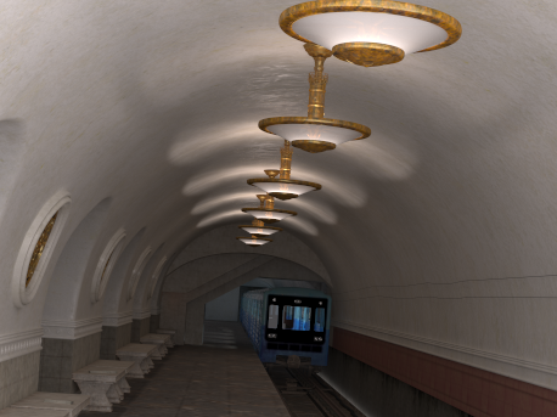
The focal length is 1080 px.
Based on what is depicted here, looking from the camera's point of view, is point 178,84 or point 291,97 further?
point 291,97

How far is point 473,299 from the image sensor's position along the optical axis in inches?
587

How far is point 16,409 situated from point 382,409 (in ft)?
47.1

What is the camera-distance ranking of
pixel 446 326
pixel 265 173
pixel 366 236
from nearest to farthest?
1. pixel 446 326
2. pixel 265 173
3. pixel 366 236

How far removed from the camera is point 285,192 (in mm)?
14295

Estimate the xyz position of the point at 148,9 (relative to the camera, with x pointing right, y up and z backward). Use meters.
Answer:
(-0.87, 1.34, -7.42)

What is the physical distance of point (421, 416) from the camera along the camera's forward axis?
749 inches

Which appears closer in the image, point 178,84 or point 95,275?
point 178,84

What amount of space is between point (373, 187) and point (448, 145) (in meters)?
5.32

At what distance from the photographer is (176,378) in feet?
70.0

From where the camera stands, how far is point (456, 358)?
16.1m

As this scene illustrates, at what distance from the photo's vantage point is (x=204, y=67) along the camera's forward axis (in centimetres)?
995

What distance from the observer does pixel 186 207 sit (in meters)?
22.2

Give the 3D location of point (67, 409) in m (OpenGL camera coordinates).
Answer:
(-2.08, -1.98, -10.59)

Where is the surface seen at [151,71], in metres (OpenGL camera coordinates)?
(-1.06, 1.15, -9.20)

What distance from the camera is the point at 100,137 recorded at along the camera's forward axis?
33.7 feet

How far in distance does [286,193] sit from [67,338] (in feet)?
11.9

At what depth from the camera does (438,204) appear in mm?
14505

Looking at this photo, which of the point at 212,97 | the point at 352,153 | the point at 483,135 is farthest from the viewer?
the point at 352,153

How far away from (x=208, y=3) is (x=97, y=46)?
87 cm

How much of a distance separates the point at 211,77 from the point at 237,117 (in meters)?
2.81

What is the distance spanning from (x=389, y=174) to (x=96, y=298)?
481cm

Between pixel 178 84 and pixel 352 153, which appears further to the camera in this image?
pixel 352 153
